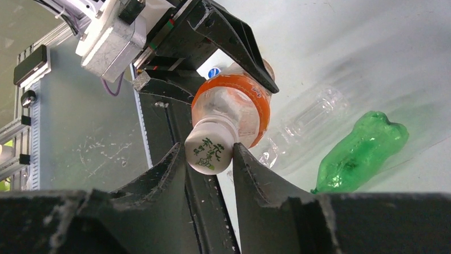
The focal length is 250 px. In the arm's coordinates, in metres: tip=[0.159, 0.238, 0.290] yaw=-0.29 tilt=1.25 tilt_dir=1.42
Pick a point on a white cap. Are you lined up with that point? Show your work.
White cap: at (211, 139)
Spot straight below the gripper: (209, 146)
Gap right in the picture ≈ 0.006 m
Gap up in the picture ≈ 0.002 m
Picture right, in the arm's axes = (cos(yaw), sin(yaw)) = (cos(-0.29), sin(-0.29)) = (0.958, -0.286)
Picture up, in the arm's axes = (-sin(yaw), cos(yaw)) = (0.286, 0.958)
Move = gap right * picture right + gap up * picture up = 0.006 * (0.958, -0.286) + 0.002 * (0.286, 0.958) = (0.006, 0.000) m
New position = tip + move = (0.159, 0.238) + (0.006, 0.000) = (0.165, 0.238) m
Length of the move = sqrt(0.006^2 + 0.000^2) = 0.006 m
Lined up (within 0.02 m)? 0.006 < 0.02, so yes
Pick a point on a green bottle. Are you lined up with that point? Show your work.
Green bottle: at (375, 139)
Spot straight below the gripper: (209, 146)
Gap right in the picture ≈ 0.128 m
Gap up in the picture ≈ 0.042 m
Picture right, in the arm's axes = (cos(yaw), sin(yaw)) = (cos(-0.29), sin(-0.29)) = (0.958, -0.286)
Picture up, in the arm's axes = (-sin(yaw), cos(yaw)) = (0.286, 0.958)
Move = gap right * picture right + gap up * picture up = 0.128 * (0.958, -0.286) + 0.042 * (0.286, 0.958) = (0.135, 0.004) m
New position = tip + move = (0.159, 0.238) + (0.135, 0.004) = (0.294, 0.242) m
Length of the move = sqrt(0.135^2 + 0.004^2) = 0.135 m
Lined up (within 0.02 m)? 0.135 >= 0.02, so no
